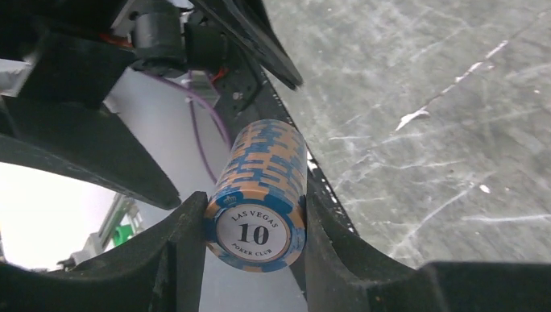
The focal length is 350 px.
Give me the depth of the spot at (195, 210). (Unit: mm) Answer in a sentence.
The spot at (195, 210) is at a depth of 117 millimetres.
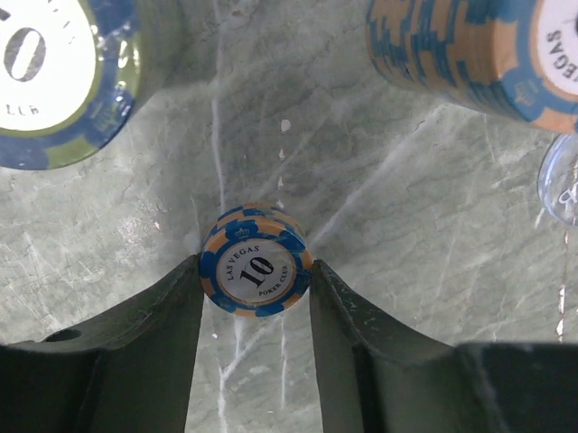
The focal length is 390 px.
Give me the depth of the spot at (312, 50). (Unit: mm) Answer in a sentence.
The spot at (312, 50) is at a depth of 123 millimetres.
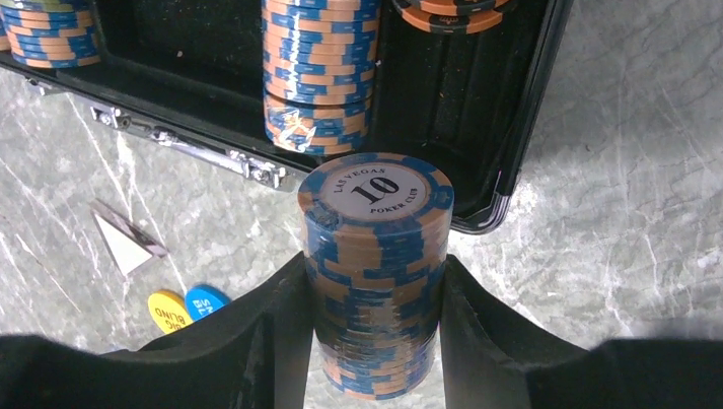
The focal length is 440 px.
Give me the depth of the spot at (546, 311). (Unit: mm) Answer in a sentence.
The spot at (546, 311) is at a depth of 195 millimetres.
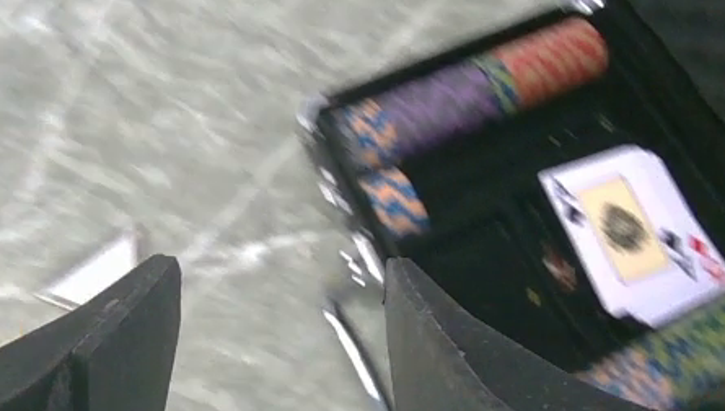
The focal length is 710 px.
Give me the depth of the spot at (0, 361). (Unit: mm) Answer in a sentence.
The spot at (0, 361) is at a depth of 87 millimetres.
